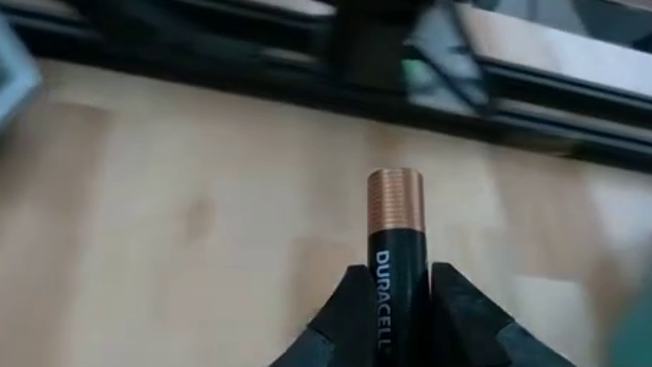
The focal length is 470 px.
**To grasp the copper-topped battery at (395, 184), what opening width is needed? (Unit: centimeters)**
Approx. 1.3 centimeters

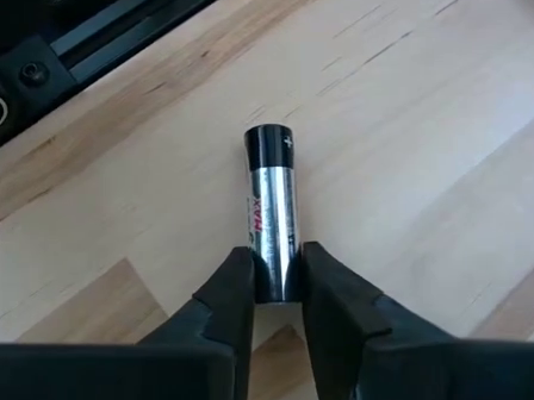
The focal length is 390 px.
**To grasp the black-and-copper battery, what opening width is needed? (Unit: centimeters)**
Approx. 1.2 centimeters

